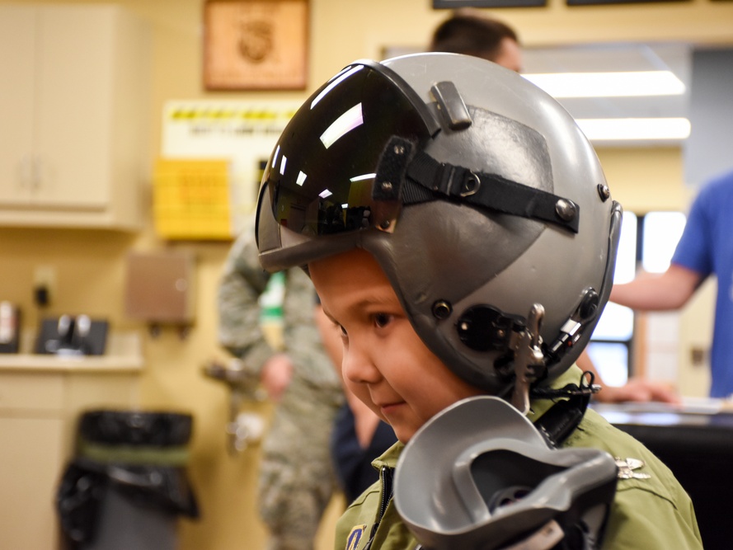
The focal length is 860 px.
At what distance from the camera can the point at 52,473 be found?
3808 mm

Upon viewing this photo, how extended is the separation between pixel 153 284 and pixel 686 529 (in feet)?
12.4

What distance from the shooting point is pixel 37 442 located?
382 centimetres

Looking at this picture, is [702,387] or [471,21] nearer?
[471,21]

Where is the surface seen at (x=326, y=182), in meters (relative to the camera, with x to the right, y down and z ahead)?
(-0.03, -0.08, 0.72)

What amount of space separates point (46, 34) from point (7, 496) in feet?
7.14

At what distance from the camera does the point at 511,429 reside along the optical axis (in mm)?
604

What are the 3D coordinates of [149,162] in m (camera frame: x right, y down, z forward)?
(-1.12, -0.58, 4.44)

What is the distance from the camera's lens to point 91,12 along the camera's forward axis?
13.5 ft

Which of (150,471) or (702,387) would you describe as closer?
(150,471)

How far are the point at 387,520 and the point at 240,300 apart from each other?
2.06 m

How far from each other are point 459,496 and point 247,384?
3.53 metres

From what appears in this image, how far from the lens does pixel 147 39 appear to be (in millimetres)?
4361

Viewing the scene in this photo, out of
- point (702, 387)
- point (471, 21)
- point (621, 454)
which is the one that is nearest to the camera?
point (621, 454)

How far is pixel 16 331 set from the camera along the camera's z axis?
426 centimetres

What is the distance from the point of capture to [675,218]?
9492 millimetres

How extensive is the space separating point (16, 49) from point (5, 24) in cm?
13

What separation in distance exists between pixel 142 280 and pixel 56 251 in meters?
0.56

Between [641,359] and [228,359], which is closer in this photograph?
[228,359]

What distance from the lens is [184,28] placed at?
439cm

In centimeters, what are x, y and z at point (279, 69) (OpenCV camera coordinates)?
(-43, -101, 423)

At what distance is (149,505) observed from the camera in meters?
3.81

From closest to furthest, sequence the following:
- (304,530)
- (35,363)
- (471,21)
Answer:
(471,21) < (304,530) < (35,363)
